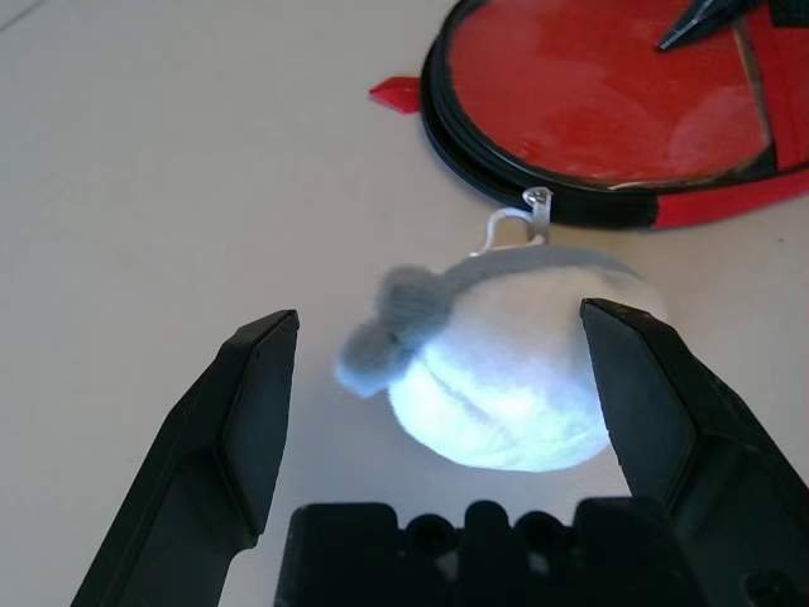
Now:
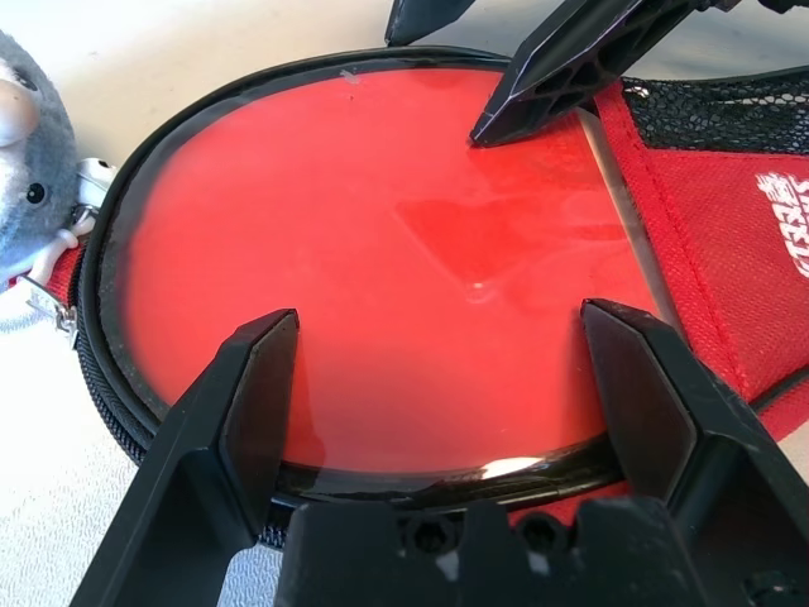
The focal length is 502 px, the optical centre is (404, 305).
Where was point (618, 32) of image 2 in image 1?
out of view
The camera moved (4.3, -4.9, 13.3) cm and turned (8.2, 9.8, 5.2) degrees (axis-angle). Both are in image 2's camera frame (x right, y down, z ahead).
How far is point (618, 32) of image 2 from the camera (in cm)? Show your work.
In image 1: out of view, so can't triangulate
Depth ≈ 14.6 cm
